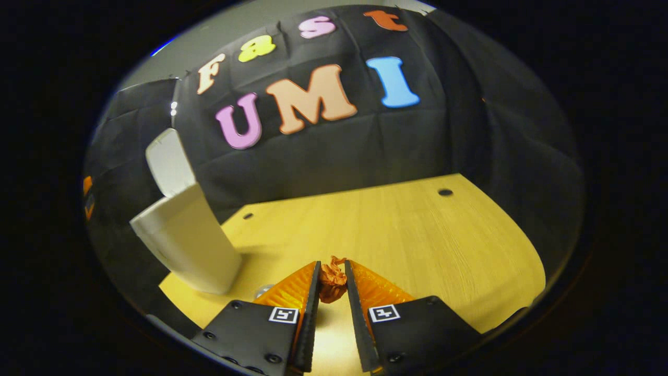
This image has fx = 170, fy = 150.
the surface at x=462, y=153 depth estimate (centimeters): 59
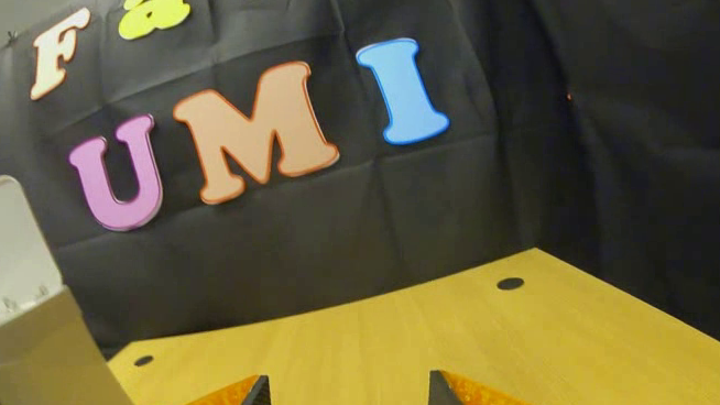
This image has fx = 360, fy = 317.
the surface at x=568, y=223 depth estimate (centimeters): 88
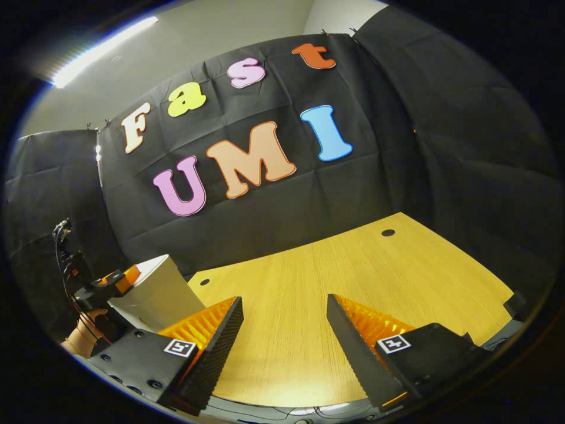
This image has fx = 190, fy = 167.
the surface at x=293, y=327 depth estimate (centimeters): 42
